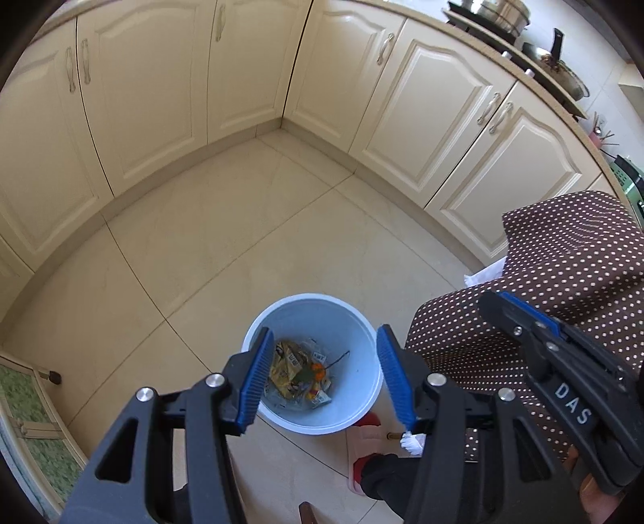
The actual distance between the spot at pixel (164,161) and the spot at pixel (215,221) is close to thirty-three centimetres.
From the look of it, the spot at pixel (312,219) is eighty-eight centimetres from the camera.
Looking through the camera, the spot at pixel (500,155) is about sixty-one centimetres away.
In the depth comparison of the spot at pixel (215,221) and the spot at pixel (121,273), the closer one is the spot at pixel (121,273).
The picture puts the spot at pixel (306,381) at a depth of fifty-five centimetres.
